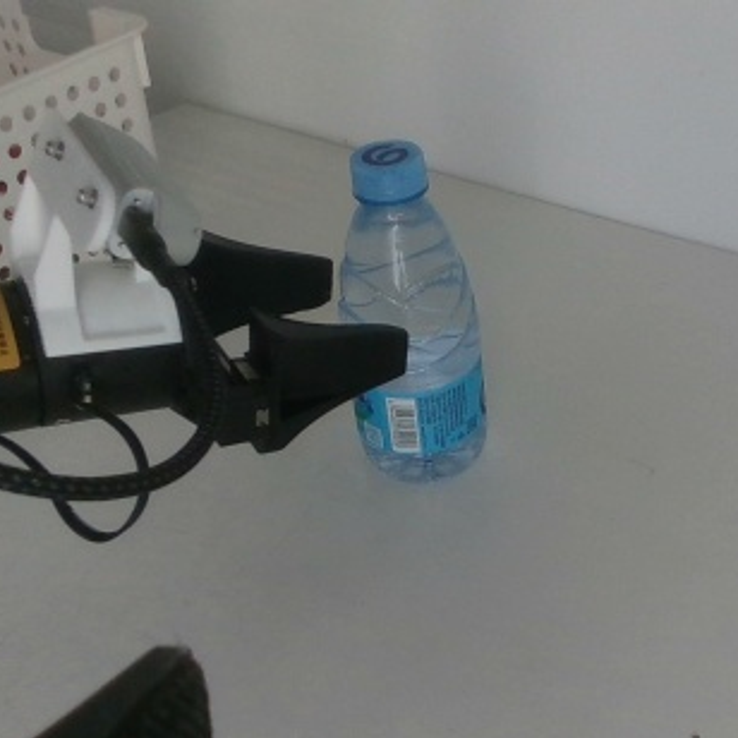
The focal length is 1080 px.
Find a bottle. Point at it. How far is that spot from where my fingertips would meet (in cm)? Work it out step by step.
Where the fingertips would meet: at (541, 719), depth ≈ 11.9 cm
Bottle: at (403, 283), depth ≈ 47.3 cm
Forward = object depth - fingertip depth = 47.3 - 11.9 = 35.4 cm
Right of the fingertips ≈ -4.1 cm
Down from the fingertips ≈ -9.5 cm
Total distance = sqrt(forward^2 + right^2 + down^2) = sqrt(35.4^2 + (-4.1)^2 + (-9.5)^2) = 36.9 cm
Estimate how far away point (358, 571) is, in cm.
50.5
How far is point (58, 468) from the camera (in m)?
0.57
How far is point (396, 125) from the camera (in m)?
0.81
